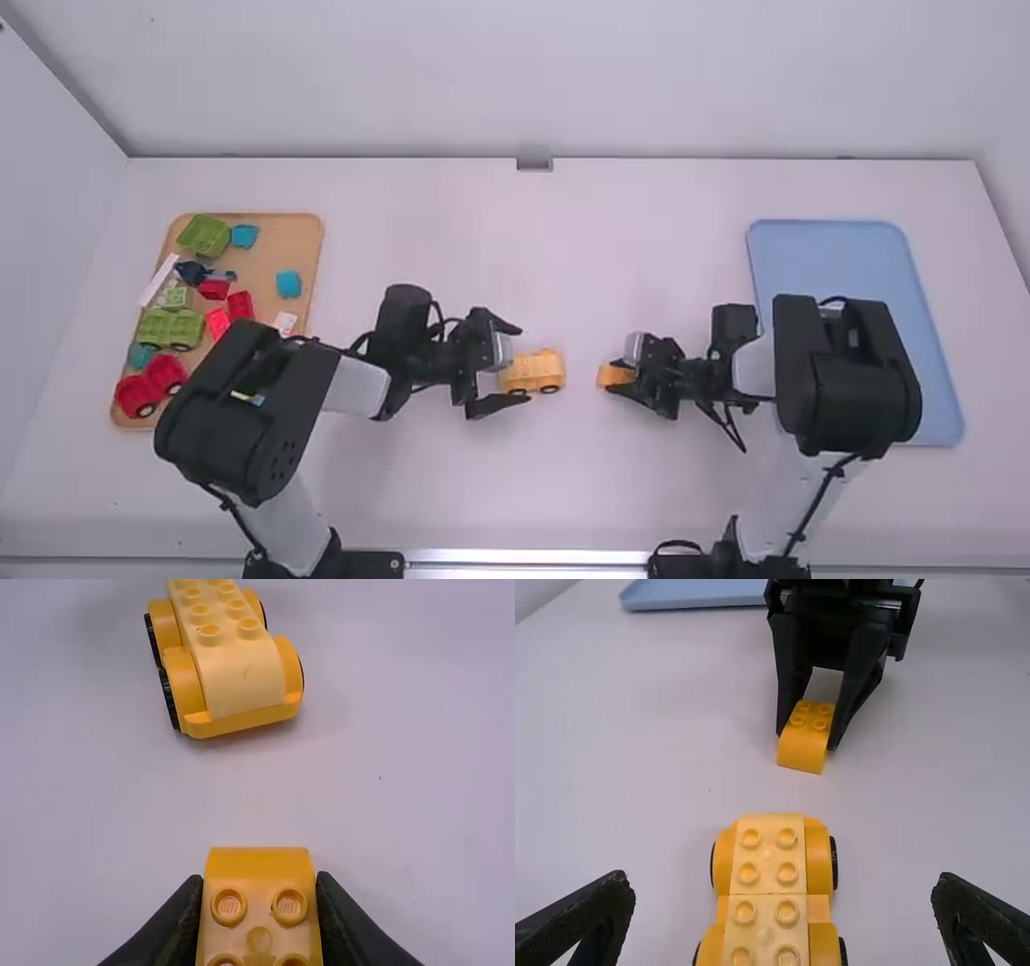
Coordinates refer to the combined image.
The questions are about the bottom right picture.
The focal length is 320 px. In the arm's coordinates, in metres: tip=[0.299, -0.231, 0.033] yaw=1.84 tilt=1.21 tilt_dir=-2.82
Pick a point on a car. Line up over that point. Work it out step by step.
Car: at (768, 858)
Where the gripper would land: (793, 924)
Gap right in the picture ≈ -0.010 m
Gap up in the picture ≈ 0.028 m
Picture right, in the arm's axes = (cos(yaw), sin(yaw)) = (cos(1.84), sin(1.84)) = (-0.266, 0.964)
Picture up, in the arm's axes = (-sin(yaw), cos(yaw)) = (-0.964, -0.266)
Move = gap right × picture right + gap up × picture up = -0.010 × (-0.266, 0.964) + 0.028 × (-0.964, -0.266) = (-0.024, -0.017) m
New position = tip + move = (0.299, -0.231) + (-0.024, -0.017) = (0.275, -0.248) m
Distance to move = √((-0.024)² + (-0.017)²) = 0.029 m
Lined up before moving (within 0.02 m)? 0.029 ≥ 0.02, so no
